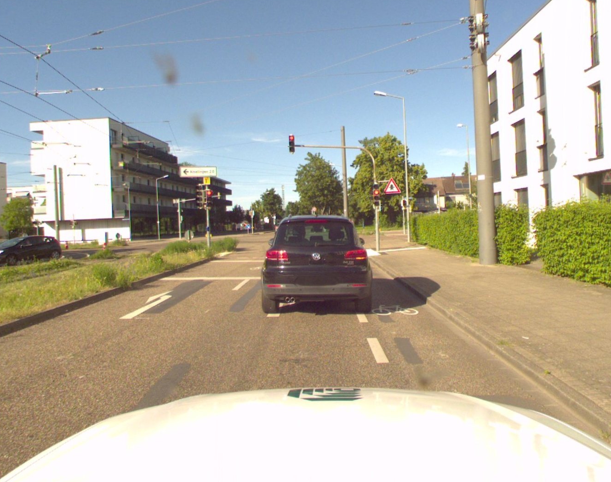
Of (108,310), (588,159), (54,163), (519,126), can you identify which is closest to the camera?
(108,310)

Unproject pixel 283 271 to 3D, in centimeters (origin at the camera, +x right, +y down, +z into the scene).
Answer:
(-33, 46, 706)

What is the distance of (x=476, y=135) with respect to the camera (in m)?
12.7

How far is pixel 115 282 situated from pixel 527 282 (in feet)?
29.6

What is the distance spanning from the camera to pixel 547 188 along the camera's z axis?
55.5 ft

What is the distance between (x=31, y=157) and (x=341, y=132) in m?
41.4

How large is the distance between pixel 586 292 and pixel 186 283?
348 inches

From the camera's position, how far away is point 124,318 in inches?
289

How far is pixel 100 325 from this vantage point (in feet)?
22.9

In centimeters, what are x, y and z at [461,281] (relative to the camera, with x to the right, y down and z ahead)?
(345, 87, 981)

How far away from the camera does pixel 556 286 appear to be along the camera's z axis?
27.3ft

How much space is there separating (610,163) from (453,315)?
984 centimetres

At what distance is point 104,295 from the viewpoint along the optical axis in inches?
375

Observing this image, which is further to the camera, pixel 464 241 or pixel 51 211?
pixel 51 211

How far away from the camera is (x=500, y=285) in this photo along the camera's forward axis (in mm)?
8928

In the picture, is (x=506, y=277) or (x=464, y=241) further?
(x=464, y=241)

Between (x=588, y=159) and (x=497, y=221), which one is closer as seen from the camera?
(x=497, y=221)

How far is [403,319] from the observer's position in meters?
6.91

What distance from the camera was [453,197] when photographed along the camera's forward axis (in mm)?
73339

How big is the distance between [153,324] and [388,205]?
164 feet

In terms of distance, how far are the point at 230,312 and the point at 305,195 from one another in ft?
206

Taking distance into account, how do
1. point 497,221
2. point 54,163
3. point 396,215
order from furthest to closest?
point 54,163 → point 396,215 → point 497,221

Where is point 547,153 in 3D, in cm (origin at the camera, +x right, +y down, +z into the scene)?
(914, -328, 1641)
